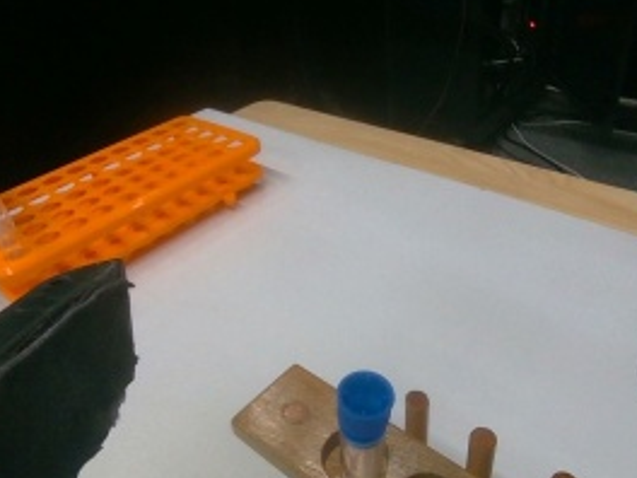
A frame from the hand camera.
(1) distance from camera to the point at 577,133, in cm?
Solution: 187.9 centimetres
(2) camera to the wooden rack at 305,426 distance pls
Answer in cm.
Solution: 18.5 centimetres
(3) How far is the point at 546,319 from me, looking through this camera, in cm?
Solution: 32.6 centimetres
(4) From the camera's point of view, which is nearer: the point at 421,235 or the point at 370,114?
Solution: the point at 421,235
